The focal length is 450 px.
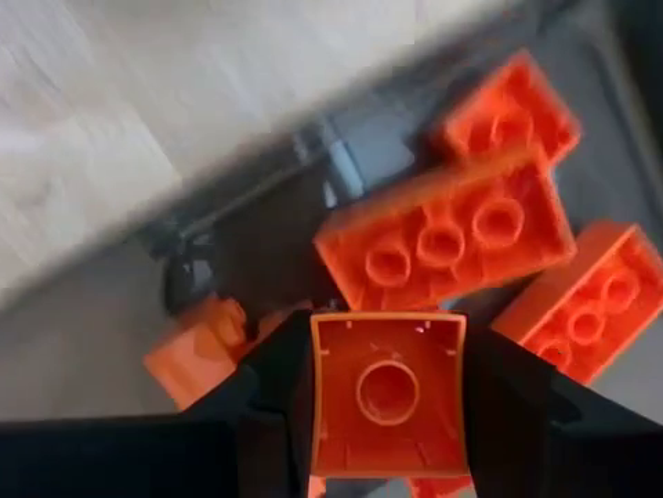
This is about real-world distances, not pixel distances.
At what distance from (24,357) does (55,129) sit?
0.248 ft

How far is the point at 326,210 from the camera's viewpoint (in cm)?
15.5

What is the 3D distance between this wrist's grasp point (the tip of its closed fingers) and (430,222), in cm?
3.1

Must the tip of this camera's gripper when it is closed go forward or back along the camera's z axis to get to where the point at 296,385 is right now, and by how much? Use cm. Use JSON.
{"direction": "back", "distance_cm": 4.0}

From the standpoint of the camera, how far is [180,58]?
0.141 meters

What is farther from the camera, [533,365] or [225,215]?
[225,215]

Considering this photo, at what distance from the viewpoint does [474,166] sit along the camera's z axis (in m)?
0.124

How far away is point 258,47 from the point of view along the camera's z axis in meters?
0.144

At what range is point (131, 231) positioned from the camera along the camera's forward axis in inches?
5.86

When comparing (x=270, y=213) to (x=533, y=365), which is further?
(x=270, y=213)

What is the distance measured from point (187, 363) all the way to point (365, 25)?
0.387 ft

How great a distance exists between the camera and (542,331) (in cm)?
14.7

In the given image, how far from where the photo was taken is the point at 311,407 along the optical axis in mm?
65

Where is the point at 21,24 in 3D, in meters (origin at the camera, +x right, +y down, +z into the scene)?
(-0.091, -0.066, 0.134)

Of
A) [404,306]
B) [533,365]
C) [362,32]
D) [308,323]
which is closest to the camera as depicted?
[533,365]

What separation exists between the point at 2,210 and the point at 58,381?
5.9 cm

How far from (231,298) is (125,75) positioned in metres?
0.078

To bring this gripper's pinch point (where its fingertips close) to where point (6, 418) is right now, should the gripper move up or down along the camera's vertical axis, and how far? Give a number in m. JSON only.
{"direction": "down", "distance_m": 0.038}

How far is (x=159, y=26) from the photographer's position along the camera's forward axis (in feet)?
0.456

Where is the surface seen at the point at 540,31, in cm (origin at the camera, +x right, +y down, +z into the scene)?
(7.4, -7.6, 15.3)

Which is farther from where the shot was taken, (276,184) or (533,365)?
(276,184)

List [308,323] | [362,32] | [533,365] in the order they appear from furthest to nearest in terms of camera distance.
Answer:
[362,32]
[308,323]
[533,365]

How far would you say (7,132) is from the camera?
5.47 inches

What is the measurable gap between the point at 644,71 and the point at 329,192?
12.0cm

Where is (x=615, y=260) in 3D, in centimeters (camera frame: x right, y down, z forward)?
(9.7, 0.4, 14.7)

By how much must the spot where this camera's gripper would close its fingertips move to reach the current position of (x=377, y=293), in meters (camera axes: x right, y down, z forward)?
(-0.003, -0.006, 0.019)

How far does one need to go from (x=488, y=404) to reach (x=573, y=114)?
0.130 metres
